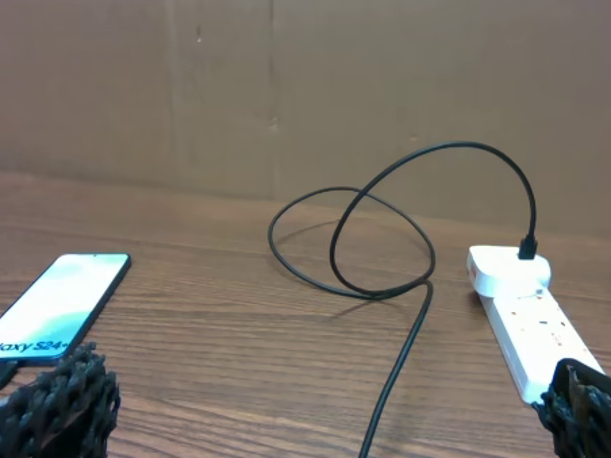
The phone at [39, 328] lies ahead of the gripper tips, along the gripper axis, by 215 millimeters.
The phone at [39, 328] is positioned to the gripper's left.
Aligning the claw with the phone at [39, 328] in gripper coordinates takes 248 millimeters left and 162 millimeters down.
